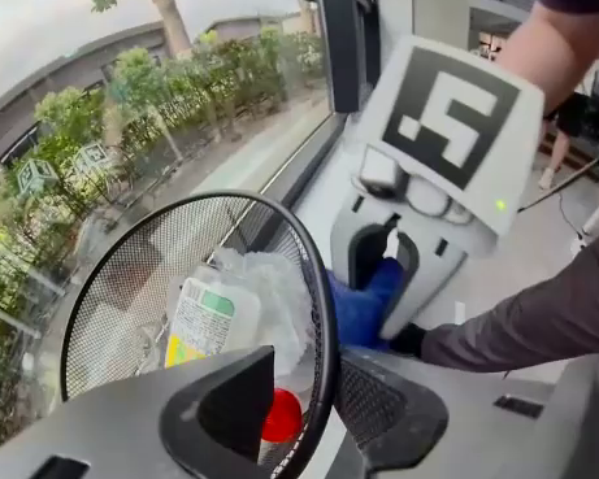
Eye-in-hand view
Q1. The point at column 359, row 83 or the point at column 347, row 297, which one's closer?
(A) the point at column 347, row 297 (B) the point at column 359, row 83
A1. A

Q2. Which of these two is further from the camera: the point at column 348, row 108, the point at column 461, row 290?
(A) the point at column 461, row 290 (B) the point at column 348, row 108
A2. B

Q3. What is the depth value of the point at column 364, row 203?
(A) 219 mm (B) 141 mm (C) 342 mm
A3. B

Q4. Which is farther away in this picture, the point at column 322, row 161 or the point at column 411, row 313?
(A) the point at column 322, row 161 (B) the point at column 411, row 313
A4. A

